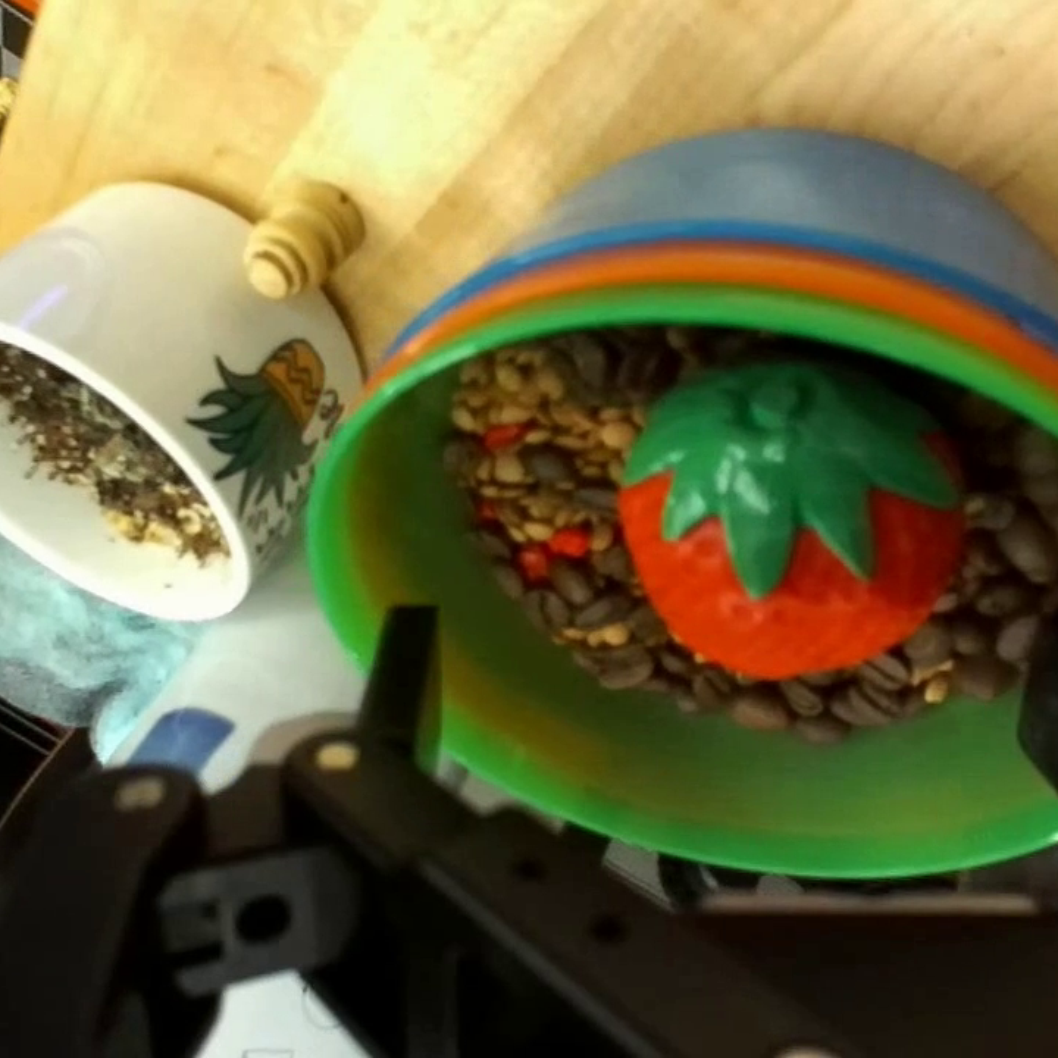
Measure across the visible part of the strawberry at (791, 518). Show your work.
Physical size ≈ 4.1 cm
Edge pixels: (771, 363), (812, 671)
Apparent size = sqrt((812 - 771)^2 + (671 - 363)^2) = 311 px
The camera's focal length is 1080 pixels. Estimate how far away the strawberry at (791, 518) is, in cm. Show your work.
Distance from the camera = focal length * physical size / apparent size = 1080 * 4.1 / 311 = 14.2 cm
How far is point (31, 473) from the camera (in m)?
0.247
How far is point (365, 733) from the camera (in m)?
0.119
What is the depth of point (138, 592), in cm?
24.6
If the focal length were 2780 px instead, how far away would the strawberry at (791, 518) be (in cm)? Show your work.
Distance from the camera = focal length * physical size / apparent size = 2780 * 4.1 / 311 = 36.6 cm
